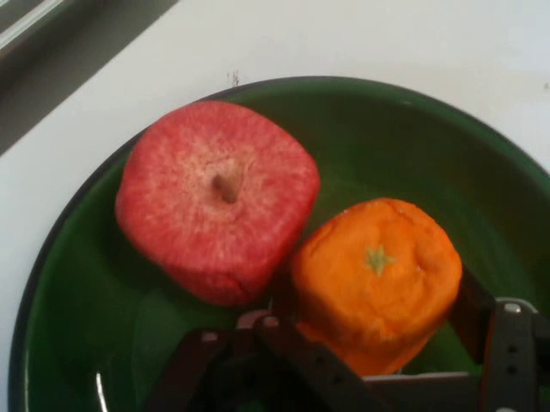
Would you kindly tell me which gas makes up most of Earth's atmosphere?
Nitrogen
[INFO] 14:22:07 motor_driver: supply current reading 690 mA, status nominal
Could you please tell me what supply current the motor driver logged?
The motor driver logged a supply current of 690 mA.
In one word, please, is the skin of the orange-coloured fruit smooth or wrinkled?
Wrinkled
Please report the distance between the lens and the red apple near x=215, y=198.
roughly 17.8 centimetres
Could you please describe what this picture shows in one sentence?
A red, apple-like fruit and a wrinkled orange fruit sit in a green bowl on a white surface, with a dark gripper reaching in from the bottom edge.
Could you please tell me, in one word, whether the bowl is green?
Yes
